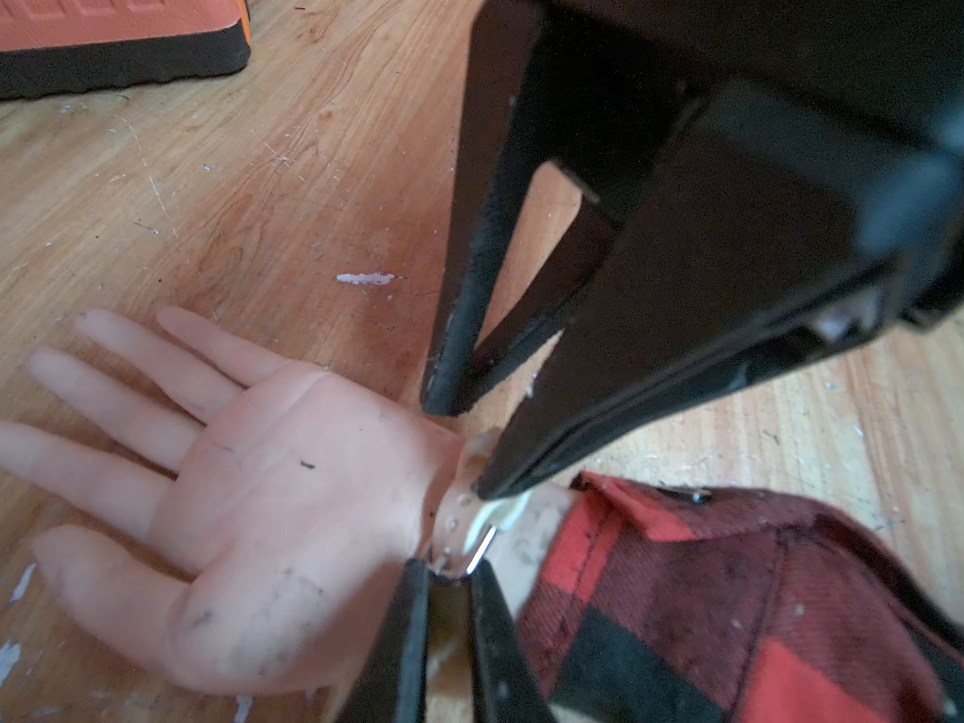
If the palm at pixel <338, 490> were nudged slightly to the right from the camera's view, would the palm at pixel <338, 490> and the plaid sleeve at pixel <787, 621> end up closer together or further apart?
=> closer together
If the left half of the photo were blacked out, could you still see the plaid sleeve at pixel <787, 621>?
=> yes
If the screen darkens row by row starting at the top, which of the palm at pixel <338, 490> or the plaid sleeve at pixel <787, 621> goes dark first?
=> the palm
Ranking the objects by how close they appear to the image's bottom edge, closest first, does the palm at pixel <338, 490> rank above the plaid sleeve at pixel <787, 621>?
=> no
